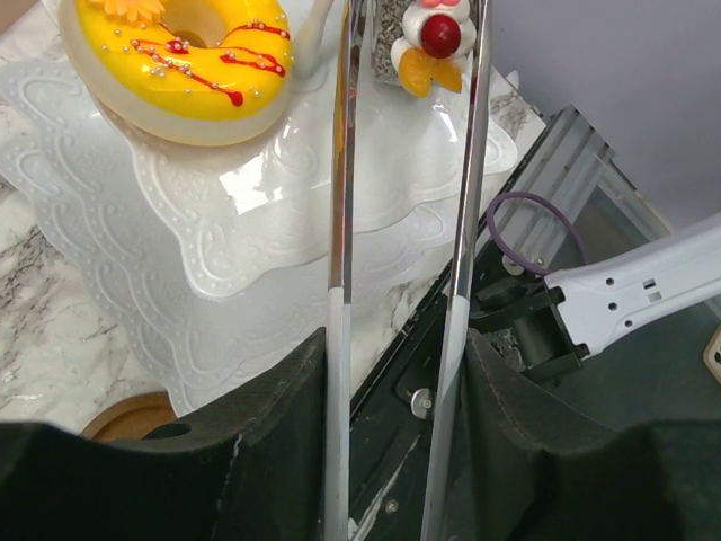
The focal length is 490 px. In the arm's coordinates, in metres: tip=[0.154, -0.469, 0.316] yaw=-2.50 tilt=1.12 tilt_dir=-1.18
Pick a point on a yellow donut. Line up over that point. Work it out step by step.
Yellow donut: at (186, 62)
Going straight down, the gripper lands at: (253, 358)
Error right in the image ≈ -0.065 m
Error up in the image ≈ 0.078 m
Image right, in the arm's axes = (cos(yaw), sin(yaw)) = (cos(-2.50), sin(-2.50)) = (-0.801, -0.598)
Image up, in the arm's axes = (-sin(yaw), cos(yaw)) = (0.598, -0.801)
Move = error right · image right + error up · image up = -0.065 · (-0.801, -0.598) + 0.078 · (0.598, -0.801) = (0.099, -0.024) m
New position = tip + move = (0.154, -0.469) + (0.099, -0.024) = (0.253, -0.493) m
Distance to move = √(0.099² + (-0.024)²) = 0.102 m
Lined up before moving (within 0.02 m)? 0.102 ≥ 0.02, so no
